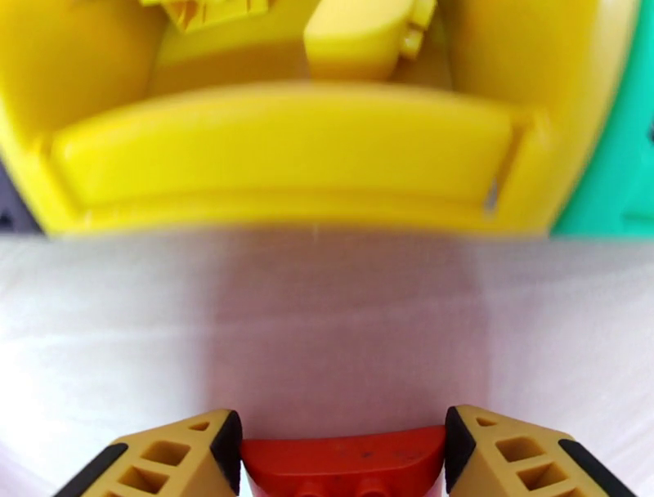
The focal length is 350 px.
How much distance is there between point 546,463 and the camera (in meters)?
0.05

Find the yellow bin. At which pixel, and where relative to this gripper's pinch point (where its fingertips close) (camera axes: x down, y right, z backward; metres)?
[286, 140], offset (-0.067, -0.010, 0.038)

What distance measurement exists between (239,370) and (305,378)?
20 millimetres

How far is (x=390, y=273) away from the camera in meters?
0.10

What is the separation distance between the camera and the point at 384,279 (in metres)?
0.10

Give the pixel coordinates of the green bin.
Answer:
(625, 164)

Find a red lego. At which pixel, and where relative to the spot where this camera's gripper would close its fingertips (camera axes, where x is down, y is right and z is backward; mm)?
(344, 464), offset (2, 0, 17)

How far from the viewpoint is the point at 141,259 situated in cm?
9.6

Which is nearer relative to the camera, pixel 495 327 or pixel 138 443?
pixel 138 443

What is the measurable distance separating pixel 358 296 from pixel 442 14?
0.313ft

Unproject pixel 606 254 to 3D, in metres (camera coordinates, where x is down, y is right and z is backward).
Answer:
(-0.001, 0.096, -0.093)

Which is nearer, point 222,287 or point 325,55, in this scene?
point 325,55

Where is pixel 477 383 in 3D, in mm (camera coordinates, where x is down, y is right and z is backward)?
(39, 43, -94)

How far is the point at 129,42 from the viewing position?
7.4 cm

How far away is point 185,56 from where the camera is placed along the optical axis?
9.1cm

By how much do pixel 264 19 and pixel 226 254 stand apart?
78mm

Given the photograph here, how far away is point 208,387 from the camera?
0.316 feet

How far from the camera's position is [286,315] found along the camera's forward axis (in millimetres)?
96

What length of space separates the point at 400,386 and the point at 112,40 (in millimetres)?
133
